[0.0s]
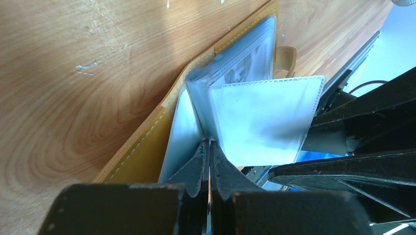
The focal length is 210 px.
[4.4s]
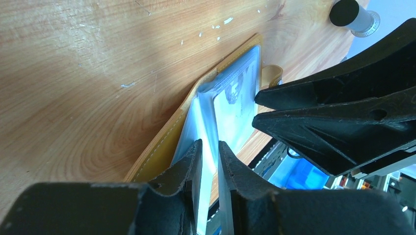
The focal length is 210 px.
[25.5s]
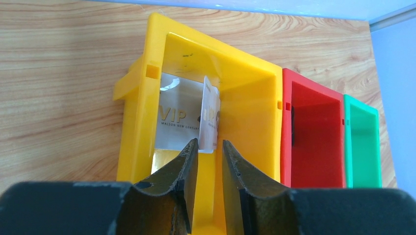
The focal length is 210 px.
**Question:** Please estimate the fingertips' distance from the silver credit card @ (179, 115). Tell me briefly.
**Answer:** The gap is 56 mm.

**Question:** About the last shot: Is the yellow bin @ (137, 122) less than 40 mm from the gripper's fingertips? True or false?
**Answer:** False

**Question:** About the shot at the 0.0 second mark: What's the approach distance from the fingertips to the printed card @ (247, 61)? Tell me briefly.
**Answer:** It's 20 mm.

